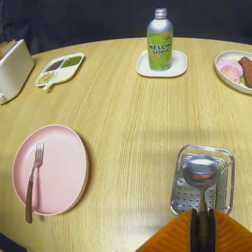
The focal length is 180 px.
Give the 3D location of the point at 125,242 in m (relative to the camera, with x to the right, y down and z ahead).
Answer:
(-0.025, 0.211, 0.242)

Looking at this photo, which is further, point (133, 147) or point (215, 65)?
point (215, 65)

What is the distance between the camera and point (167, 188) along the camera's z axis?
11.07 inches

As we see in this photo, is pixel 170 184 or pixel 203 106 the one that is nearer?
pixel 170 184

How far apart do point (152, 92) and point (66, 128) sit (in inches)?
8.46

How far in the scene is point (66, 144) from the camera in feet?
1.235

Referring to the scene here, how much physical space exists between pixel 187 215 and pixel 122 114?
1.001ft

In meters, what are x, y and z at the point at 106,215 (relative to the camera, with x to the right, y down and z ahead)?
(-0.048, 0.169, 0.277)

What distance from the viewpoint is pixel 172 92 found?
40.9 centimetres

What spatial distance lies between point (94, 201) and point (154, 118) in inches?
8.67

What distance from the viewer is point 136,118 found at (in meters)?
0.383

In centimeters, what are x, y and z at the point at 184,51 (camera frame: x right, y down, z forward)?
(16.2, -27.4, 51.3)

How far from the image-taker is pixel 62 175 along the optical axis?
337 millimetres

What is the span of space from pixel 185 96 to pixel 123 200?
28.6 cm

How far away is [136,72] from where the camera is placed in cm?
48.2

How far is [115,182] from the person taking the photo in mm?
311

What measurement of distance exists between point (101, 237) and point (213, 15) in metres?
0.822

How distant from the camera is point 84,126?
0.402m

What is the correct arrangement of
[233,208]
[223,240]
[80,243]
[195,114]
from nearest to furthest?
[223,240]
[233,208]
[80,243]
[195,114]

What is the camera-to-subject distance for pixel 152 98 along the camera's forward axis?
0.410 meters

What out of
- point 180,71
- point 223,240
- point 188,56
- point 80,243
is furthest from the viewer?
point 188,56

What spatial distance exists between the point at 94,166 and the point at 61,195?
0.097 meters

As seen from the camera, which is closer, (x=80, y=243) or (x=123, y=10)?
(x=80, y=243)
